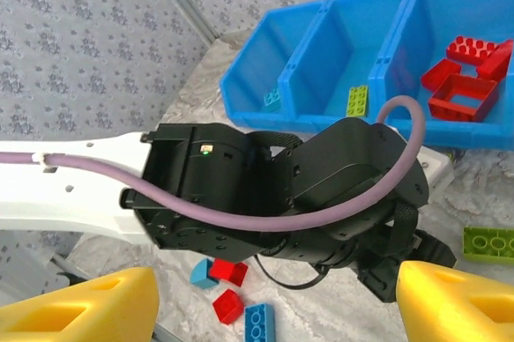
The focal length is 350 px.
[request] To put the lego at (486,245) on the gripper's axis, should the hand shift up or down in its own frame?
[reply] down
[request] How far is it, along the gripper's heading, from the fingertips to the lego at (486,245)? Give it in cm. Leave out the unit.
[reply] 20.4
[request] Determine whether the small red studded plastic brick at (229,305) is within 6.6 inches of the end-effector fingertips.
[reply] No.
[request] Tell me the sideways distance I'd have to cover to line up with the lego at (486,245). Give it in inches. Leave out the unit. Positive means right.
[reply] 8.6
